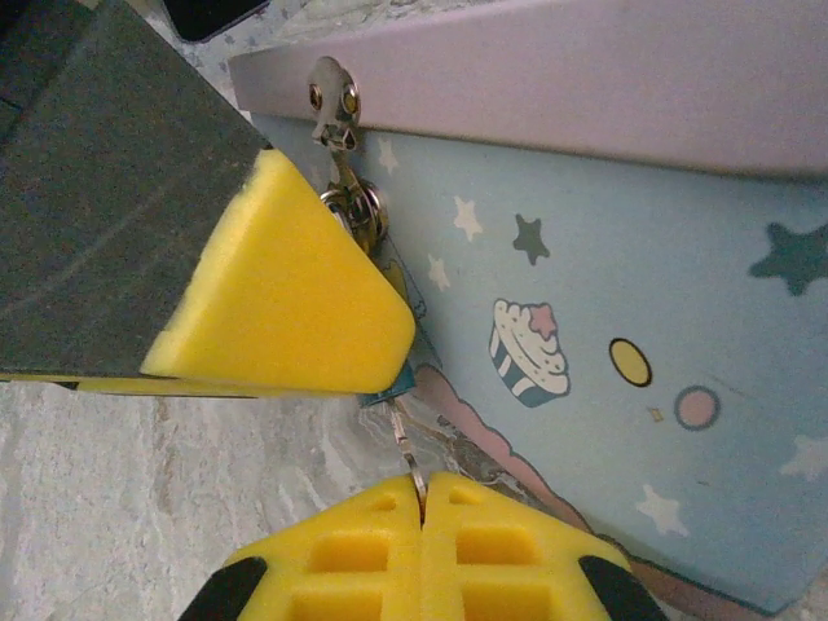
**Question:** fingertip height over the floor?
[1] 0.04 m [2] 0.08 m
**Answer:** [2]

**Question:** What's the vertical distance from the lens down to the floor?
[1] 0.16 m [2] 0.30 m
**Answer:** [1]

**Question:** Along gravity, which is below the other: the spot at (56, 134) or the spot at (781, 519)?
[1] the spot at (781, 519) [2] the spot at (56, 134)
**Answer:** [1]

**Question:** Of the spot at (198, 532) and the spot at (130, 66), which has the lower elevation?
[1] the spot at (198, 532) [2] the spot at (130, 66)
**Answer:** [1]

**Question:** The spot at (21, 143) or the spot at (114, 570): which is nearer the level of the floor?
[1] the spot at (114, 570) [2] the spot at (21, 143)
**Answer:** [1]

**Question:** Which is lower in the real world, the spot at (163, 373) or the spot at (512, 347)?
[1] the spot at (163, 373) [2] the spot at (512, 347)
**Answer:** [2]

